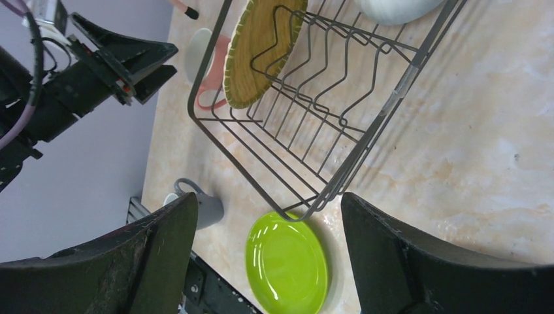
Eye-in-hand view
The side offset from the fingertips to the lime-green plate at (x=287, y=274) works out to 0.7 inches to the right.
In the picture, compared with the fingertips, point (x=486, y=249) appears lower.
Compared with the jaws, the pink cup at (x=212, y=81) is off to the left.
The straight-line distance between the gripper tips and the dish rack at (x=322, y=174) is 9.2 inches.
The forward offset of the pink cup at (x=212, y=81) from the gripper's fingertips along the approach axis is 10.2 inches.
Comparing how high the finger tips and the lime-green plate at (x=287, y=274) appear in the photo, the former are higher.
